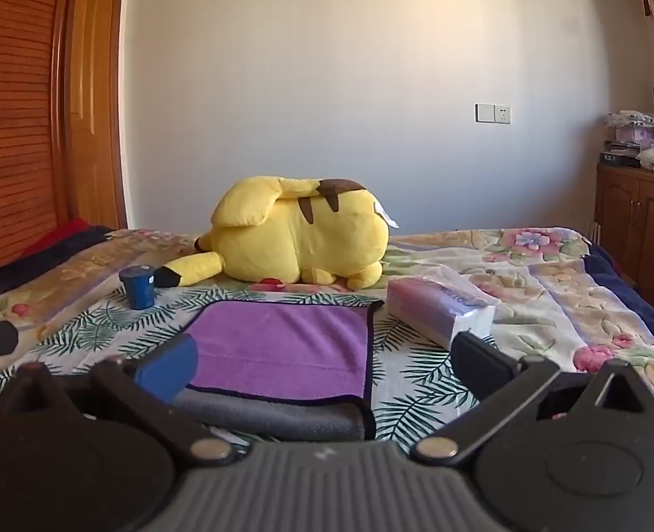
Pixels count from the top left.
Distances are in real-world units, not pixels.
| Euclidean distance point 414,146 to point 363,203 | 1.03 m |
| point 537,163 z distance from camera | 1.58 m |
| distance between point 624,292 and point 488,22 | 1.43 m |
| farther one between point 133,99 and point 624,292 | Point 133,99 |
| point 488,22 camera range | 1.43 m |
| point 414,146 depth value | 1.67 m |
